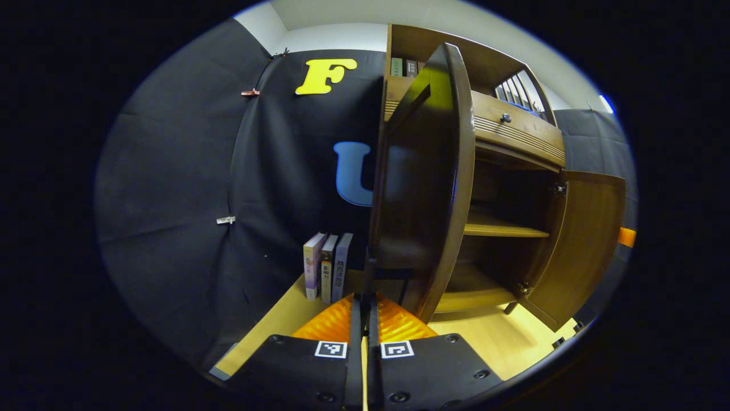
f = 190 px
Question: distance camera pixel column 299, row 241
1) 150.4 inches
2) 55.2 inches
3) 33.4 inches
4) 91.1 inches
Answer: 3

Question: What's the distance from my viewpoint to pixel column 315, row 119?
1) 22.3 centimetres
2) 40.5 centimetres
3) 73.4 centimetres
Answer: 3

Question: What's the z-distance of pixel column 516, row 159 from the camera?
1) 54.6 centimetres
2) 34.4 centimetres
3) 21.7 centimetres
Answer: 2

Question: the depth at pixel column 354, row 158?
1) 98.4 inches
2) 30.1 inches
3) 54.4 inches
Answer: 2

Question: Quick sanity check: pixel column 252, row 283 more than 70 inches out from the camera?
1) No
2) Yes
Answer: 1

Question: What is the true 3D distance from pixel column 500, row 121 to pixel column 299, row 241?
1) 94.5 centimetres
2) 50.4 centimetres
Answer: 1

